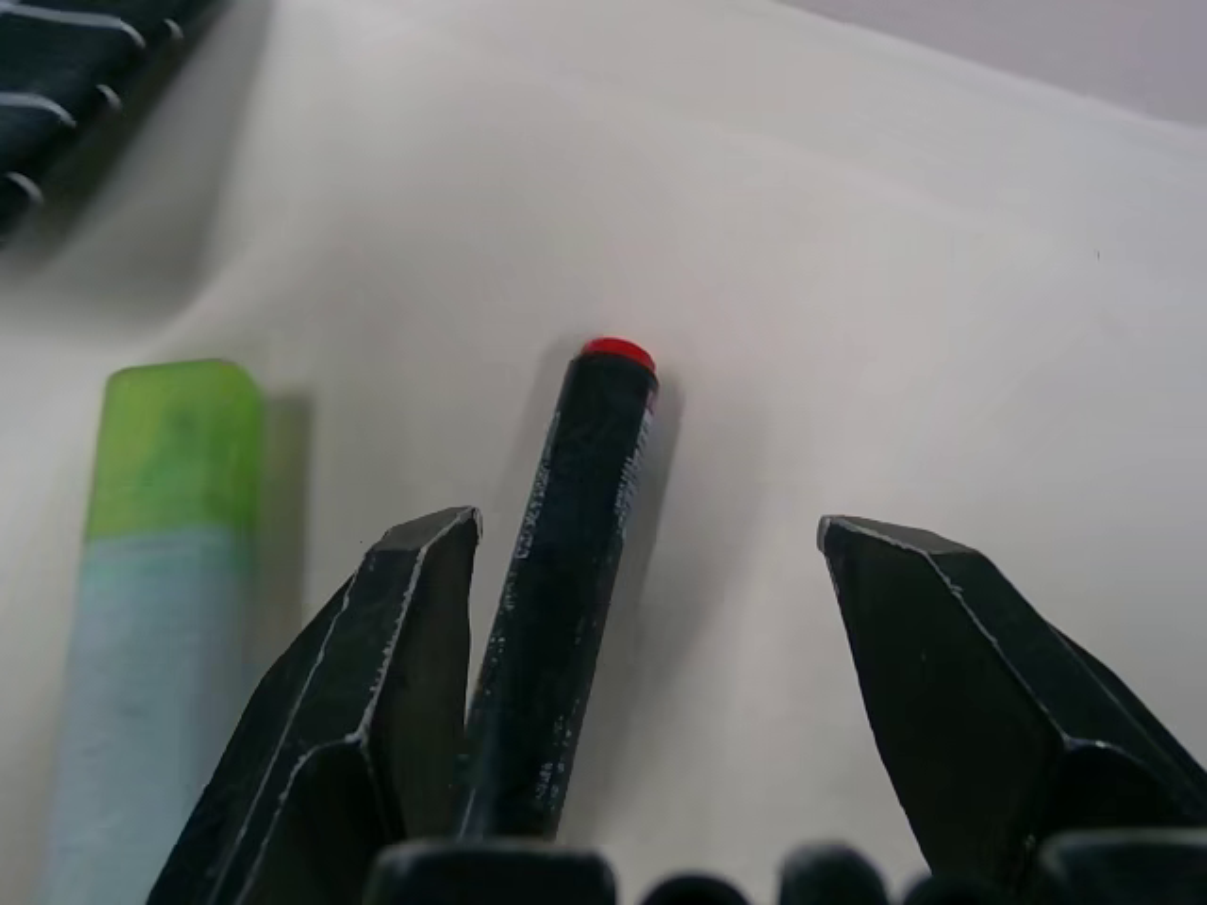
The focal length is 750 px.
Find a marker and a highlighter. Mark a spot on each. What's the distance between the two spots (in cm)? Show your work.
Marker: pixel (568, 564), depth ≈ 13.5 cm
Highlighter: pixel (161, 564), depth ≈ 12.9 cm
Difference across the image ≈ 7.1 cm
Depth difference = 13.5 - 12.9 = 0.6 cm
Total distance = √(difference across the image² + depth difference²) = √(7.1² + 0.6²) = 7.1 cm
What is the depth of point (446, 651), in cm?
8.1
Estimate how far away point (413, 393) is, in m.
0.163
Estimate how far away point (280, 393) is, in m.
0.162
